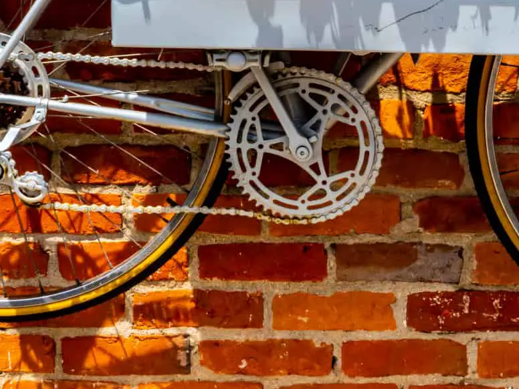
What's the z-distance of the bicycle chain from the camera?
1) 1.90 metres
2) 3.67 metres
1) 1.90 metres
